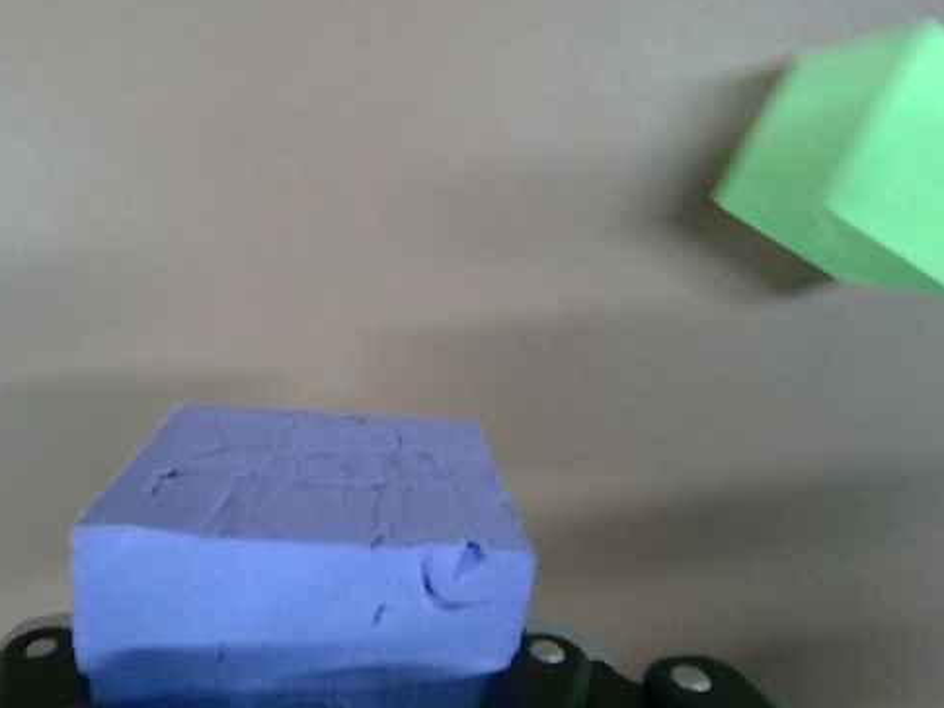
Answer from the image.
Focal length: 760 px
(1) What's the depth to the small matte purple foam cube? No need to be exact.
Solution: ~10 cm
(2) Find the true width of the small matte purple foam cube. No need to be exact.
Solution: ~6 cm
